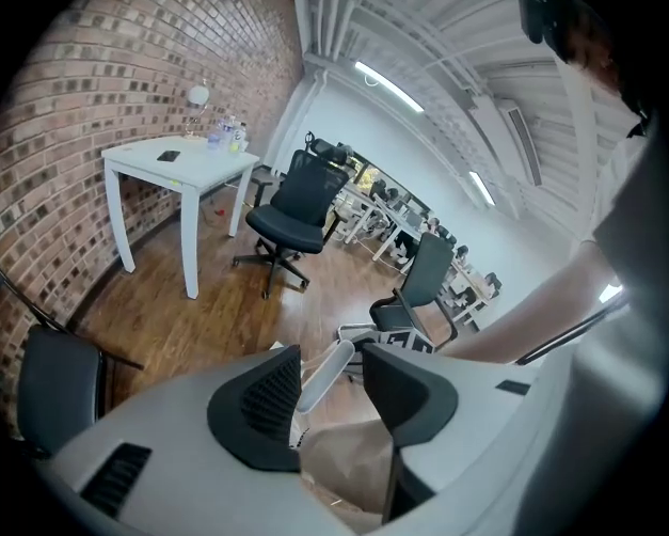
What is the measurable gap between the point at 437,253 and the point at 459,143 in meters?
4.009

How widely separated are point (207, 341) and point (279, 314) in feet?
1.614

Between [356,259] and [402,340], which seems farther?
[356,259]

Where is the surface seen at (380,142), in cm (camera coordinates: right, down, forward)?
(109.3, -290.8, 310.5)

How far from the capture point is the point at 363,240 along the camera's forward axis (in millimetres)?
3022

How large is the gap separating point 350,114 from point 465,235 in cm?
439.1

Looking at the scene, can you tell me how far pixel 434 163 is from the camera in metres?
3.477

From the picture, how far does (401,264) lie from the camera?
125.65 inches

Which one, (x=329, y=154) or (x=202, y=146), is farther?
(x=329, y=154)

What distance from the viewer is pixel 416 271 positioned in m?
0.852

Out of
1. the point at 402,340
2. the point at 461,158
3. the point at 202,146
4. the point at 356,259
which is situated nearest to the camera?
the point at 402,340

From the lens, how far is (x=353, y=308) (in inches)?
61.11

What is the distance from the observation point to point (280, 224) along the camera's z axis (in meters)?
0.942

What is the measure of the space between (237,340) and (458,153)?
5.386 m

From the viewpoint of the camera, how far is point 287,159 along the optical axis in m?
3.070

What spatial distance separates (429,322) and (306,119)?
4.435 meters

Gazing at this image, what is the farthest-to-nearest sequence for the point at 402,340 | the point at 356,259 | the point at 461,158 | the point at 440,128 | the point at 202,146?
the point at 461,158 > the point at 440,128 > the point at 356,259 > the point at 202,146 > the point at 402,340

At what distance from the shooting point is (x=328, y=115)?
259.3 centimetres

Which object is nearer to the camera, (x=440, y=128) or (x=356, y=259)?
(x=356, y=259)

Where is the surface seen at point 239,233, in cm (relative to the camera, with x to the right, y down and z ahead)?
(-93.1, -33.7, 142.2)

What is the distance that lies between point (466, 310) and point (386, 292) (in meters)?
1.903

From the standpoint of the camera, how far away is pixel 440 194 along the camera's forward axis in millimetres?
4068

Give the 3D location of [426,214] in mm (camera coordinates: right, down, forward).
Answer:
(2848, -1647, 4481)
